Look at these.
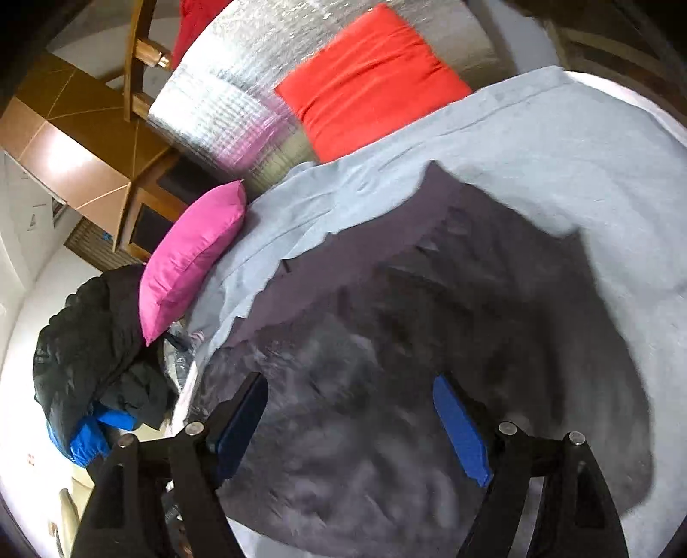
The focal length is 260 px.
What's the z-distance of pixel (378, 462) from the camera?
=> 13.2 cm
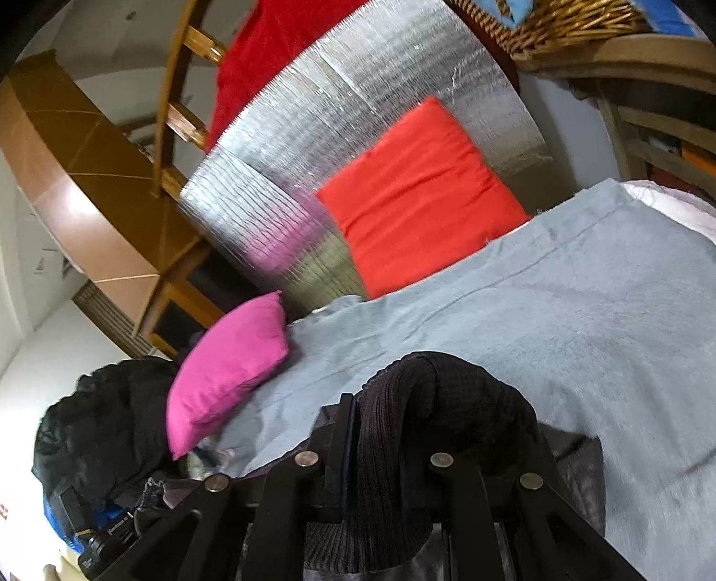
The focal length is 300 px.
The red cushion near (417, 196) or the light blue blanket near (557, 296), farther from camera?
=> The red cushion
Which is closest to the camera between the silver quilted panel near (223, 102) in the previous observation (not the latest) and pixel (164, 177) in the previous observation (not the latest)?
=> The silver quilted panel near (223, 102) in the previous observation (not the latest)
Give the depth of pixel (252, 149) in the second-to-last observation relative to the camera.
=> 73.7 cm
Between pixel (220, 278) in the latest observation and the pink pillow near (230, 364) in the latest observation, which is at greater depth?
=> Pixel (220, 278) in the latest observation
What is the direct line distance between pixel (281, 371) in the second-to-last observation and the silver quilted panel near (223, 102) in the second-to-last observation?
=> 81.9 cm
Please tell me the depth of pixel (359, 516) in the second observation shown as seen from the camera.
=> 7.0 cm
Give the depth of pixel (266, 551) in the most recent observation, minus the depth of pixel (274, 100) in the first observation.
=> -55.1 cm
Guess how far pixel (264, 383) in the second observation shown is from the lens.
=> 55.7 cm
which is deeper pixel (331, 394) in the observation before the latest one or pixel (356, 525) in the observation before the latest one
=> Pixel (331, 394) in the observation before the latest one
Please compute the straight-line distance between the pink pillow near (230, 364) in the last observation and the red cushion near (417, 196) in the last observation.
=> 50.3 cm
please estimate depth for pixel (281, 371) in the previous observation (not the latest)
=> 22.5 cm
